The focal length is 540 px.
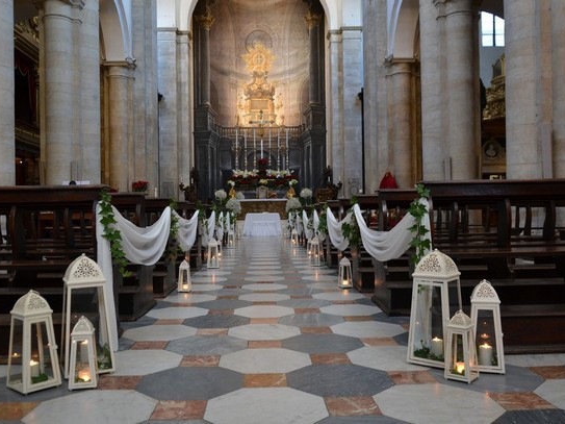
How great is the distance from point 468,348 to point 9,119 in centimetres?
770

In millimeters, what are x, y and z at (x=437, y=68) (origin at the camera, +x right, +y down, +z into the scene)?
(3394, -3146, 11822)

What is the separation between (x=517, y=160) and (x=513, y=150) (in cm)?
18

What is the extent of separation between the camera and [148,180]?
17281 millimetres

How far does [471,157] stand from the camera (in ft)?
36.1

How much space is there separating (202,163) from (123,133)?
12669 mm

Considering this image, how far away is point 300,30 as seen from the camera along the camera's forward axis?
112 feet

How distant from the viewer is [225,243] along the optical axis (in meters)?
16.7

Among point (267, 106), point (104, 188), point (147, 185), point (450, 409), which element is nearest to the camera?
point (450, 409)

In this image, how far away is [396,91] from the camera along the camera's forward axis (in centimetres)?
1593

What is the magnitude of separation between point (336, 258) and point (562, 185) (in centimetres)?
577

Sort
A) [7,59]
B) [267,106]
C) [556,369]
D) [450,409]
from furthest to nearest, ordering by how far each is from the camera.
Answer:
[267,106] → [7,59] → [556,369] → [450,409]

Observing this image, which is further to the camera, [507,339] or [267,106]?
[267,106]

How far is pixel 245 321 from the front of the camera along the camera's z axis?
17.1 feet

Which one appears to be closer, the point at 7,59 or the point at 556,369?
the point at 556,369

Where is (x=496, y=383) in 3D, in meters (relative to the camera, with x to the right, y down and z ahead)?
(1.29, 1.04, 3.27)

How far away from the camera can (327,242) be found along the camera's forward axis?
403 inches

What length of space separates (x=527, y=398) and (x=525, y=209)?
16.7 ft

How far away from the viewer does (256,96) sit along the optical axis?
33.5 m

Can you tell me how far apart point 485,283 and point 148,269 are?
12.6 feet

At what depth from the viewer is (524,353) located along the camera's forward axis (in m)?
3.91

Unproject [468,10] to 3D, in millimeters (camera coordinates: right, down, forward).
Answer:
(3787, -4087, 10994)

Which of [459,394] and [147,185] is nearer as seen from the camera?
[459,394]
